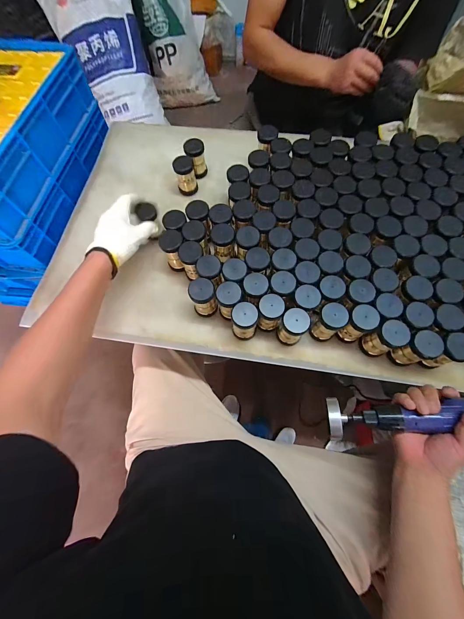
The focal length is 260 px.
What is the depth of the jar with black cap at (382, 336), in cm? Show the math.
Endpoints: (360, 349), (408, 328)
Physical size ≈ 8.9 cm
Apparent size = √((408 − 360)² + (349 − 328)²) = 52 px
Depth = focal length × physical size ÷ apparent size = 260 × 8.9 ÷ 52 = 44.5 cm
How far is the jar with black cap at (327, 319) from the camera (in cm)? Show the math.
Endpoints: (312, 337), (344, 306)
Physical size ≈ 7.7 cm
Apparent size = √((344 − 312)² + (337 − 306)²) = 45 px
Depth = focal length × physical size ÷ apparent size = 260 × 7.7 ÷ 45 = 44.5 cm
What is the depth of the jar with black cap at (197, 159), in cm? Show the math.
Endpoints: (192, 138), (198, 179)
Physical size ≈ 9.7 cm
Apparent size = √((198 − 192)² + (179 − 138)²) = 41 px
Depth = focal length × physical size ÷ apparent size = 260 × 9.7 ÷ 41 = 61.5 cm
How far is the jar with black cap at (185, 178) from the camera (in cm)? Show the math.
Endpoints: (180, 155), (189, 196)
Physical size ≈ 9.5 cm
Apparent size = √((189 − 180)² + (196 − 155)²) = 42 px
Depth = focal length × physical size ÷ apparent size = 260 × 9.5 ÷ 42 = 58.8 cm
